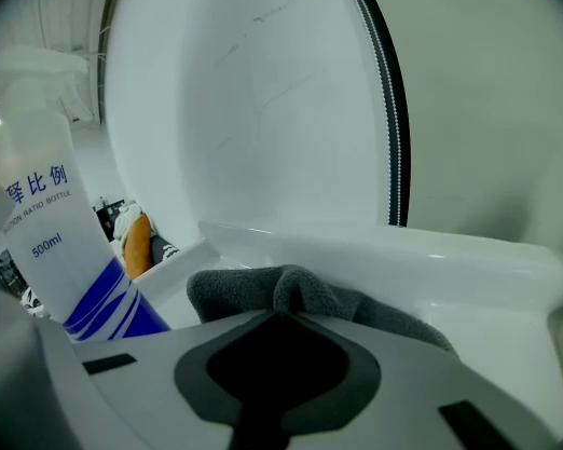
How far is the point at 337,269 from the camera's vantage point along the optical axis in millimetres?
119

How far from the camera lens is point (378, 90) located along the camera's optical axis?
0.574 feet

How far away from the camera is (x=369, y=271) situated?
0.110 meters

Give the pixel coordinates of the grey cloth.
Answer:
[314, 295]

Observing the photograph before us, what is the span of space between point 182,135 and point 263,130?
18.6 centimetres

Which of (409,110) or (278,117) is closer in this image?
(278,117)

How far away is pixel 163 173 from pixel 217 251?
30.5 cm

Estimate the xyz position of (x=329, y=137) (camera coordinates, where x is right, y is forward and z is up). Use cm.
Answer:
(3.6, 11.2, 6.6)

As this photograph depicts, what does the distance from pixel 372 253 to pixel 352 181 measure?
5.5 centimetres

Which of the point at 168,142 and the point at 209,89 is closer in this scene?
the point at 209,89

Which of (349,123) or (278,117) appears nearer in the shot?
(349,123)

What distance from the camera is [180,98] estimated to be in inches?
7.83

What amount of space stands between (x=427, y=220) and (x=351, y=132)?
243mm

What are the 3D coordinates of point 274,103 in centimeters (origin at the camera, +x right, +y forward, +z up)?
(-0.6, 12.4, 10.6)

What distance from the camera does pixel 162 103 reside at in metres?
0.241

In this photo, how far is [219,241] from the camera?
213 mm

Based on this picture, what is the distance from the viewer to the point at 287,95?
0.114 meters

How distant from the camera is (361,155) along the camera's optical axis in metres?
0.105
